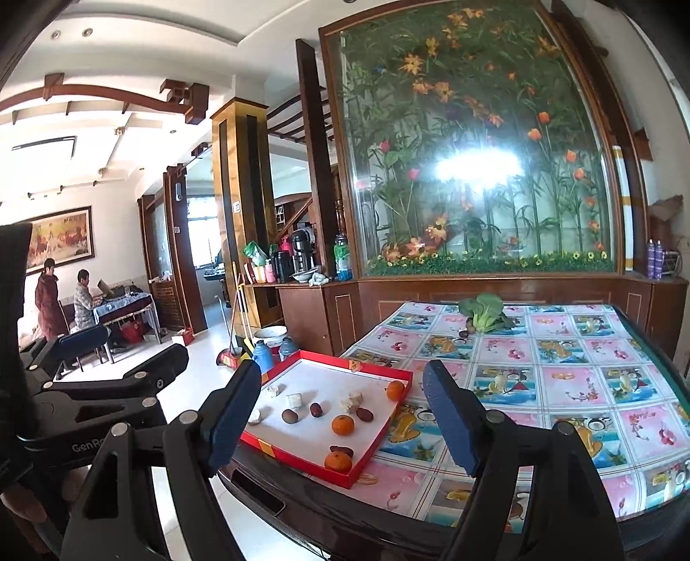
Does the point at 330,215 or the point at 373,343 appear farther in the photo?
the point at 330,215

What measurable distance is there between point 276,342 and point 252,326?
1.664ft

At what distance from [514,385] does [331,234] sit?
1671 mm

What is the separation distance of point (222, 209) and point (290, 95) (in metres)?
1.73

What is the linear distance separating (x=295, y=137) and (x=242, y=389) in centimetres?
480.5

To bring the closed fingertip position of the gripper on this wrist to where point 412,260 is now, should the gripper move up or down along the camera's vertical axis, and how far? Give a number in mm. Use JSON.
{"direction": "up", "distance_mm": 236}

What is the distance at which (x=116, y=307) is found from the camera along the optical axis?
2513 millimetres

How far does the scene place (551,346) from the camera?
18.62 inches

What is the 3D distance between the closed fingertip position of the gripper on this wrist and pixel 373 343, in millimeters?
548

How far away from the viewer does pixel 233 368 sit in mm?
2224

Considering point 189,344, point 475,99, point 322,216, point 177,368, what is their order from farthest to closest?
point 189,344 > point 322,216 > point 475,99 > point 177,368

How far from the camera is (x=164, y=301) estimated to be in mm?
3542

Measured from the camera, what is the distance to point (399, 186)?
1.59 meters

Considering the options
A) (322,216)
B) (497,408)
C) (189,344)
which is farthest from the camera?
(189,344)

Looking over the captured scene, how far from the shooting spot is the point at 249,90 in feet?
6.55

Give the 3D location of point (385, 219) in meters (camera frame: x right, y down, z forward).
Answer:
(0.288, -0.482, 1.695)

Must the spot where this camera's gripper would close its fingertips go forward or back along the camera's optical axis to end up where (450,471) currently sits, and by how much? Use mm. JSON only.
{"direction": "forward", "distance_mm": 121}

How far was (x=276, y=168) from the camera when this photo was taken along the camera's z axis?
494.5cm

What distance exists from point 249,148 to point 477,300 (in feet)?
7.75

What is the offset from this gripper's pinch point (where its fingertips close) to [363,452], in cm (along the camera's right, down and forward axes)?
(2.7, 17.8, 18.0)

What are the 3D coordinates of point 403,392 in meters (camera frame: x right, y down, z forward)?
(0.101, 0.168, 0.412)

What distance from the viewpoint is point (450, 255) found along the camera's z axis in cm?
154.1

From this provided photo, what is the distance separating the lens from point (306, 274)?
72.41 inches

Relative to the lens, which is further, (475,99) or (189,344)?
(189,344)

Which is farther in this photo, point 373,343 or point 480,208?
point 480,208

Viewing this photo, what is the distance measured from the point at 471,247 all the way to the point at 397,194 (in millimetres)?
572

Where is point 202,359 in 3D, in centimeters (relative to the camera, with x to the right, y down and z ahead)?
(-148.1, 71.1, 247.2)
